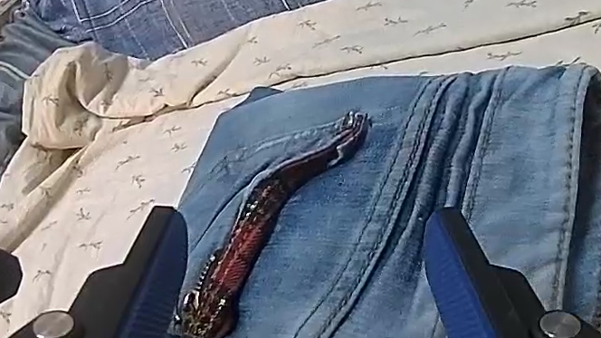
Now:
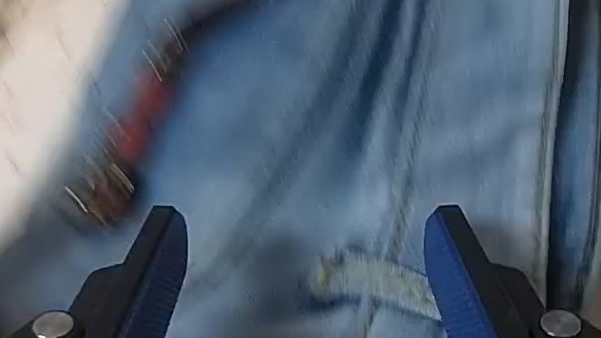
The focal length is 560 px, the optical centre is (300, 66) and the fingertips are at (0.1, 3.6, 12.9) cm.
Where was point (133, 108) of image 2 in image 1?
[230, 249]
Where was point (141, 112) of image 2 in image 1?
[239, 253]
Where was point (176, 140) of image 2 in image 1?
[268, 275]
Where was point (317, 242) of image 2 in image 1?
out of view
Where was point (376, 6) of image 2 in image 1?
[427, 164]
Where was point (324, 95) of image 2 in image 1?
[383, 235]
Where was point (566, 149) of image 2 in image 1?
[575, 280]
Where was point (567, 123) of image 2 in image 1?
[576, 258]
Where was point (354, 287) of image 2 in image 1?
out of view
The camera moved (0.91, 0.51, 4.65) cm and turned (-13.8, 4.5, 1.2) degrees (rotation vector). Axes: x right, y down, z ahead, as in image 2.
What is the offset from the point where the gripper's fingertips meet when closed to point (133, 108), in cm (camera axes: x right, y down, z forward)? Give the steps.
Same point in image 1: (230, 249)
Lens distortion: small
Corrected for the turn = (230, 249) rotated by (13.8, -4.5, -1.2) degrees = (191, 111)
Shift in x = 191 - 133 = 58 px
Pixels from centre = 191 - 300 = -109 px
Depth = (focal length * move right - pixels from centre * move ahead) / shift = (560 * 0.91 - (-109) * 4.65) / 58 = (509.6 - (-506.85)) / 58 = 1016.45 / 58 = 17.5 cm
Right of the camera: about -5.4 cm
Down from the camera: about 1.3 cm
Offset = (right, down, depth) - fingertips = (-5.4, 1.3, 17.5) - (0.1, 3.6, 12.9) = (-5.5, -2.3, 4.6) cm
If I closed now, would that point be between the fingertips? no
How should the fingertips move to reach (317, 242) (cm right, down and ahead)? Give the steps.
Same point in image 1: out of view, so can't triangulate
Estimated depth: about 13.6 cm
Right of the camera = (x - centre x) * depth / focal length = (317 - 300) * 13.6 / 560 = 0.4 cm
Down from the camera = (y - centre y) * depth / focal length = (242 - 66) * 13.6 / 560 = 4.3 cm
Offset = (right, down, depth) - fingertips = (0.4, 4.3, 13.6) - (0.1, 3.6, 12.9) = (0.3, 0.7, 0.7) cm
If I closed now, would that point be between the fingertips? yes
